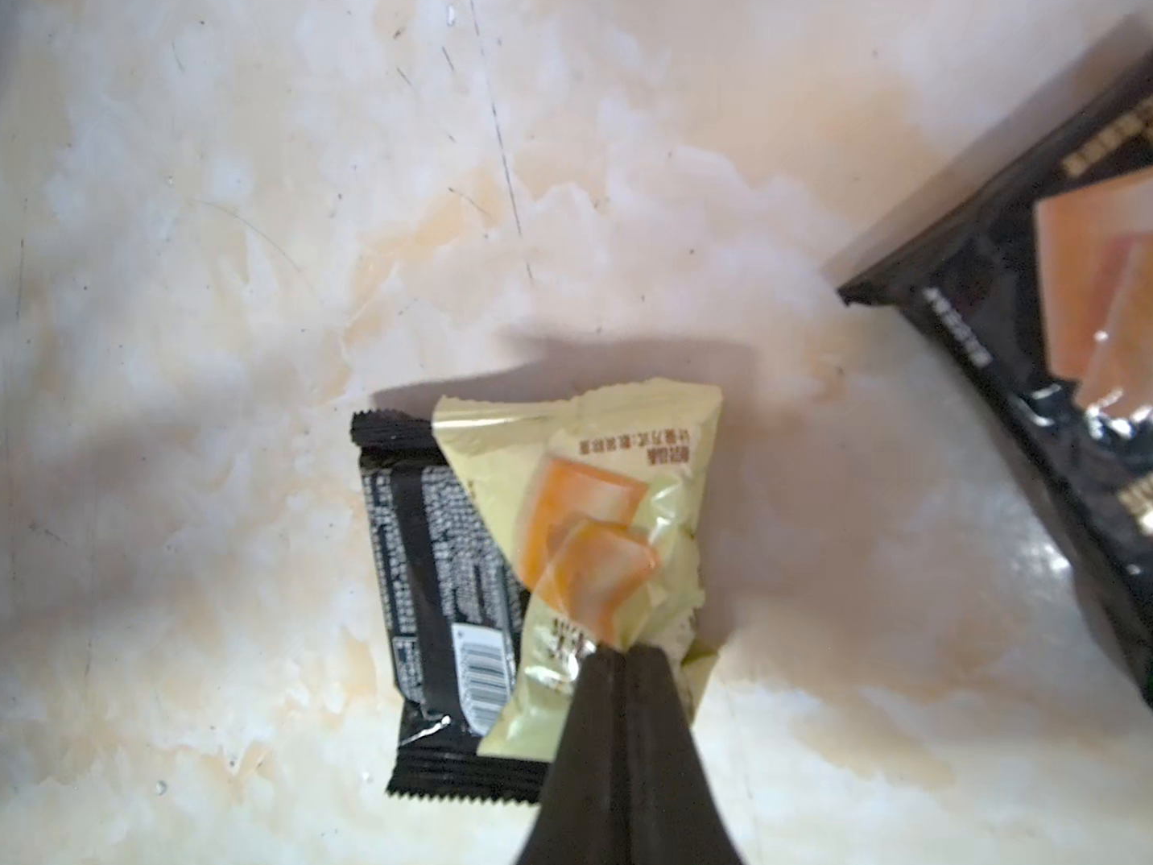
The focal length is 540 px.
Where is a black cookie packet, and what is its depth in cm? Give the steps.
Position in the image: (455, 600)
Edges: (432, 437), (469, 797)
Span in pixels = sqrt((469 - 432)^2 + (797 - 437)^2) = 362 px
Real span: about 7.8 cm
Depth = focal length * real span / span in pixels = 540 * 7.8 / 362 = 11.6 cm
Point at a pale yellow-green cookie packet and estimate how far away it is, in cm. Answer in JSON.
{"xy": [584, 472], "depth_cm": 9.5}
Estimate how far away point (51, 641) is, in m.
0.217
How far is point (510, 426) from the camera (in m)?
0.100
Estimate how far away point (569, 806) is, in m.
0.062
